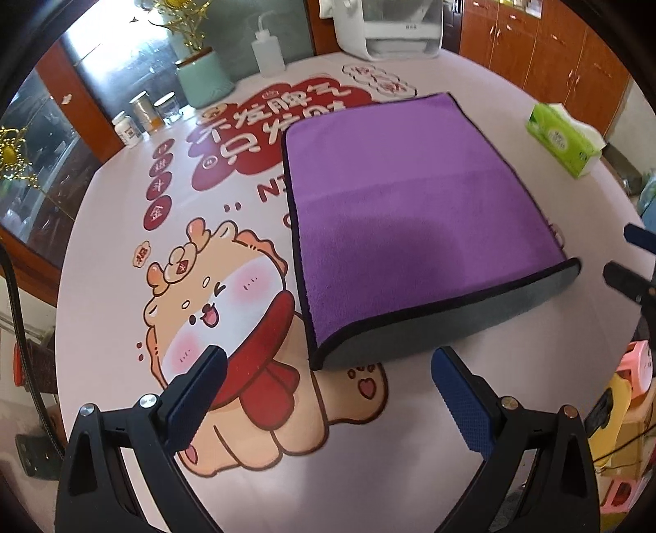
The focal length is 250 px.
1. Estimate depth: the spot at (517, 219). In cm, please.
21.6 cm.
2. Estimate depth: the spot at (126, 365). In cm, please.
21.0 cm.
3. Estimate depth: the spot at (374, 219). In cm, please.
23.5 cm.
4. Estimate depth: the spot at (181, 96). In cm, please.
42.6 cm.
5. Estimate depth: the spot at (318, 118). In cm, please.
32.1 cm.
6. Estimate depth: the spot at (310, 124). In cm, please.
31.6 cm.
